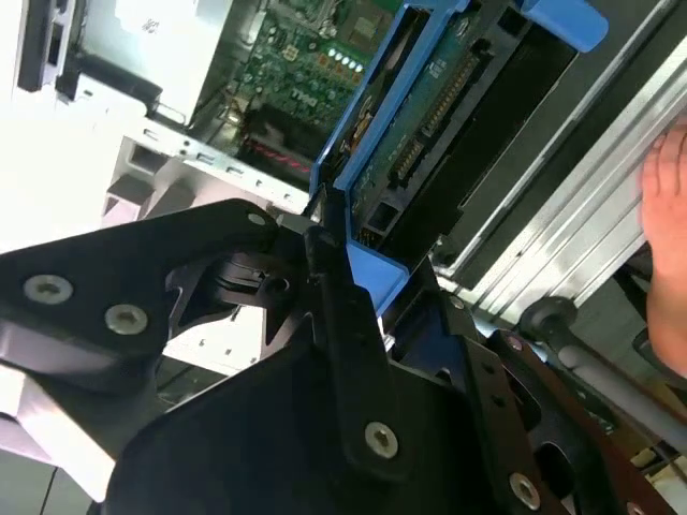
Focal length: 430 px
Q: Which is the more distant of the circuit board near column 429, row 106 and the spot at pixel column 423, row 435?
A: the circuit board near column 429, row 106
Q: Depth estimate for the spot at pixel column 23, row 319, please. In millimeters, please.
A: 62mm
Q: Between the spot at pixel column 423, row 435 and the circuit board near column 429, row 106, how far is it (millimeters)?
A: 86mm
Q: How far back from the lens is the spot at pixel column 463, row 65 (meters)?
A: 0.111m
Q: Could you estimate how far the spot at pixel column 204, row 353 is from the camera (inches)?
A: 24.8in
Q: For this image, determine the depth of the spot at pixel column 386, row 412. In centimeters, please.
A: 7.1cm
